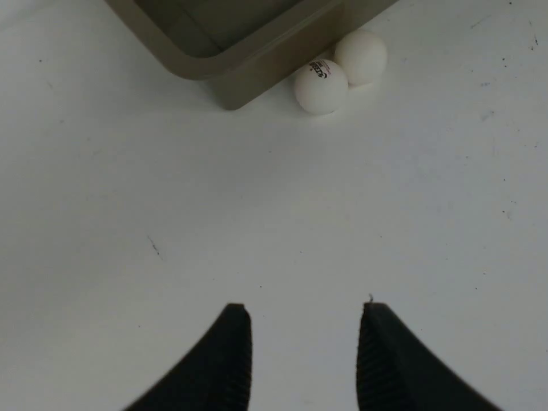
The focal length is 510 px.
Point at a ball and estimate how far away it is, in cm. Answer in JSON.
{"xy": [360, 55], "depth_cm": 38.1}
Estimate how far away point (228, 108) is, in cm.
39.9
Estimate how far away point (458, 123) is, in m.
0.390
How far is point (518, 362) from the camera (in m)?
0.317
